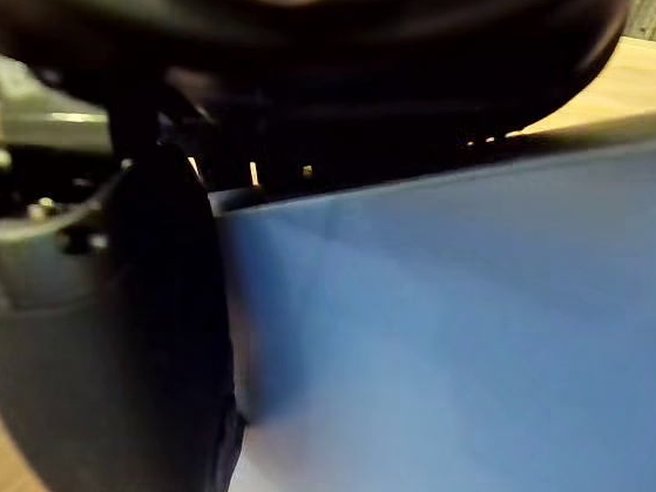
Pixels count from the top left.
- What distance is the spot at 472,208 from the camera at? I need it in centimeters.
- It's about 4.8 cm away.
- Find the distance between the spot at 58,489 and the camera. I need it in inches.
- Roughly 2.6 in from the viewpoint.
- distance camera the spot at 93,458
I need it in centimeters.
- I'd estimate 6.0 cm.
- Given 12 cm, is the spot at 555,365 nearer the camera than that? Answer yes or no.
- yes
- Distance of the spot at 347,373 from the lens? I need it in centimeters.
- Around 6.7 cm.
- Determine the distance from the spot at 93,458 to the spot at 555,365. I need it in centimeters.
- Roughly 7.6 cm.
